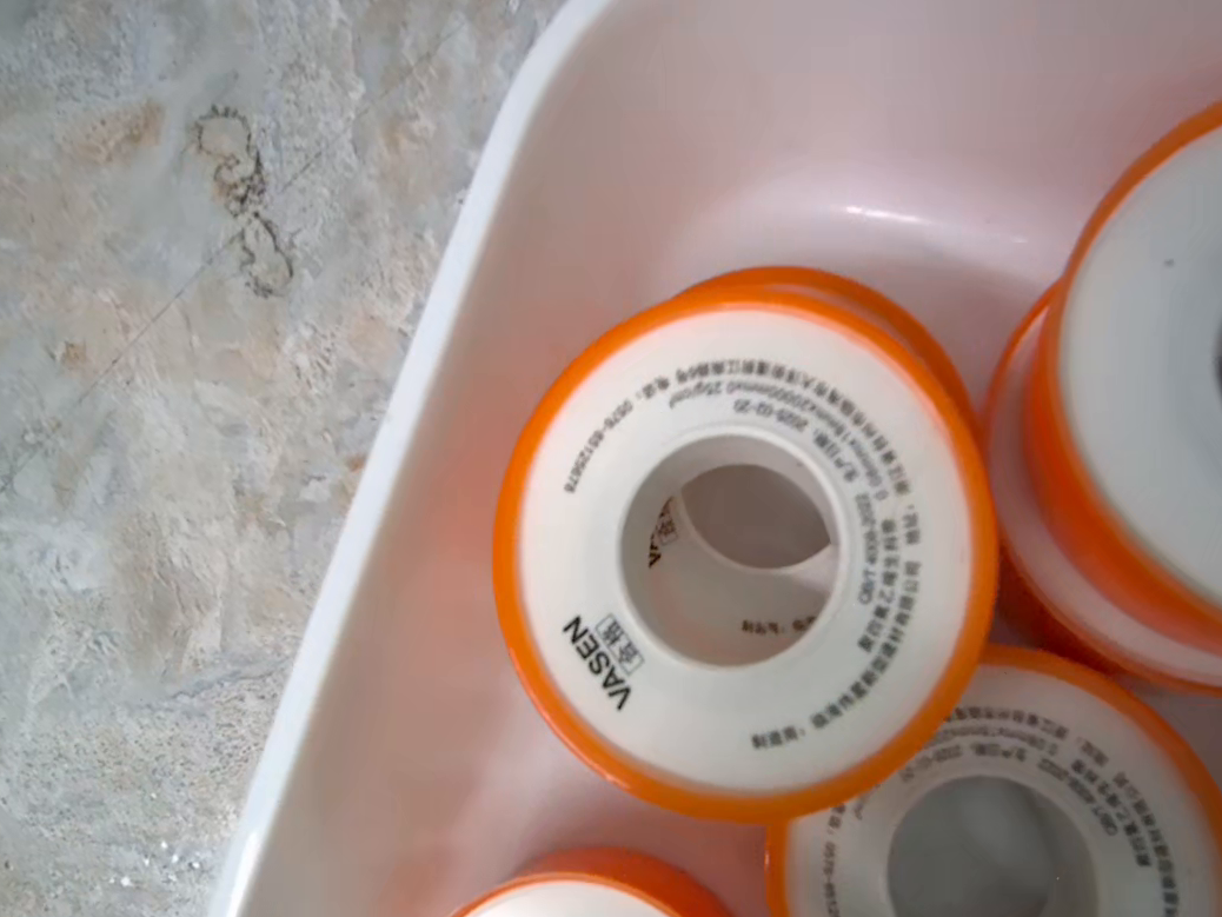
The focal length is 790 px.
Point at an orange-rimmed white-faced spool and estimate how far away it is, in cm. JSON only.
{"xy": [801, 688], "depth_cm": 10.9}
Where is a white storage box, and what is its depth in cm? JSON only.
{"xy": [863, 74], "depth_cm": 13.1}
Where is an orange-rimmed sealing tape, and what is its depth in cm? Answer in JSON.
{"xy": [1122, 570], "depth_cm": 11.0}
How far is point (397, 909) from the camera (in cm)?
14.3
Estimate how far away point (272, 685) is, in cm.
18.8
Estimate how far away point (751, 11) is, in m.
0.12
